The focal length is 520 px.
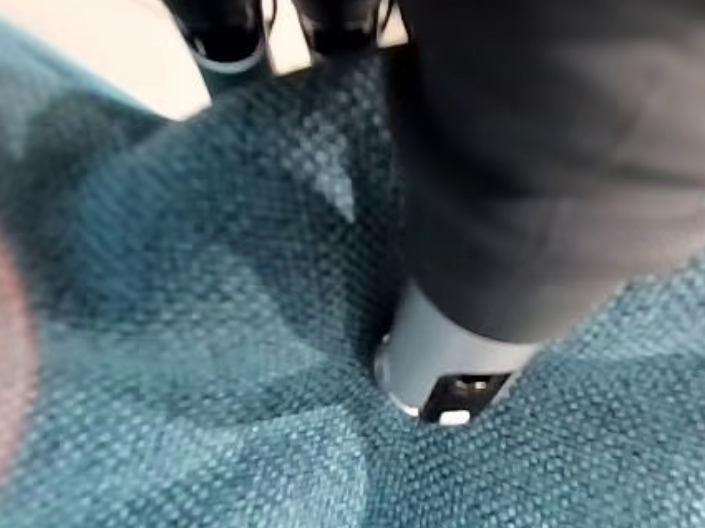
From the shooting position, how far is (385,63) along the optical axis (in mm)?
70

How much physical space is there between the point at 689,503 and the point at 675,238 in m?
0.066

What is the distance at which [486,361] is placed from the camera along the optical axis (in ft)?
0.277

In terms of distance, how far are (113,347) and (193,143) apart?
0.130 feet

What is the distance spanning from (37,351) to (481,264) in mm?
83

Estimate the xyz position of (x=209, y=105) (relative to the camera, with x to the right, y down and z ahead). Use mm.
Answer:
(-24, -27, 100)

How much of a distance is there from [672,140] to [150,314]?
0.086m

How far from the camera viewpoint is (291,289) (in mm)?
101

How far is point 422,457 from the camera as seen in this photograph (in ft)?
0.345

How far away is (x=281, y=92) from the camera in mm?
96

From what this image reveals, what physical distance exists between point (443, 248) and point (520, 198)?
1.5cm

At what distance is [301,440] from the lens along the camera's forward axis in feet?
0.345

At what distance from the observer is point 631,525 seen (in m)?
0.093

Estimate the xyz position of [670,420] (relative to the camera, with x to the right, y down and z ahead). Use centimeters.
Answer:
(6.5, 3.2, 9.6)

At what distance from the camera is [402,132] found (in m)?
0.067

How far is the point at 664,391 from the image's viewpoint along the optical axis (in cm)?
9.7

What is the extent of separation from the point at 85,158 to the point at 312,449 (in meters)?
0.069

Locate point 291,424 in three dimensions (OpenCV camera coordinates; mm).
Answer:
(-13, 33, 105)
